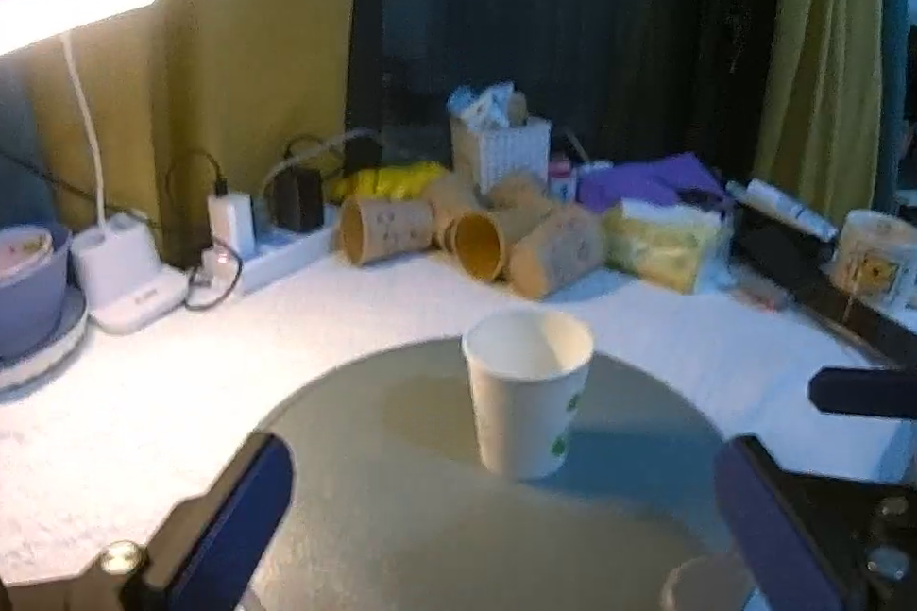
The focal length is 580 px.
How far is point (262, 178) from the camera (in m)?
0.587
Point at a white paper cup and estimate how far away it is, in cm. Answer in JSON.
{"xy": [526, 360], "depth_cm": 34.9}
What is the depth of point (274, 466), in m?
0.103
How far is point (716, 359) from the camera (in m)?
0.452
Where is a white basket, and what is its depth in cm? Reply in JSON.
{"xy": [483, 155], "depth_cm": 65.8}
